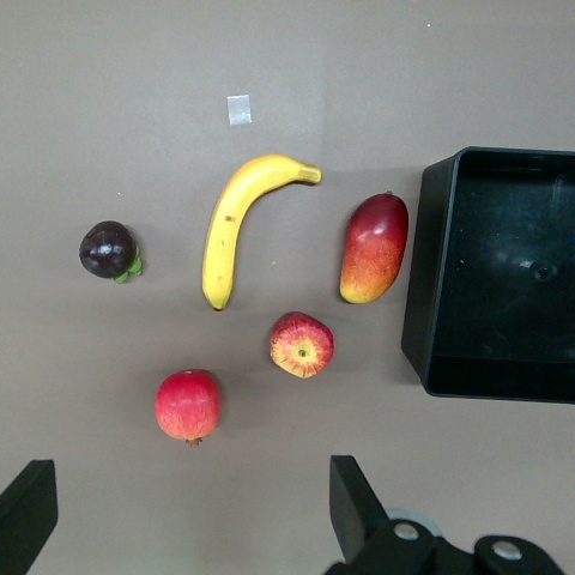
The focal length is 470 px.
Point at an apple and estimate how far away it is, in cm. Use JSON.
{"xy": [300, 340], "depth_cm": 49.2}
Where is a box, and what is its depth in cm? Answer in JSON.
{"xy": [504, 324], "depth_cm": 54.4}
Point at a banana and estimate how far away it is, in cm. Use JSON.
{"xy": [262, 174], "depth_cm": 49.0}
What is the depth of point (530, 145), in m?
0.504
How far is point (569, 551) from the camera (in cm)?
60.3
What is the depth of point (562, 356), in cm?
54.9
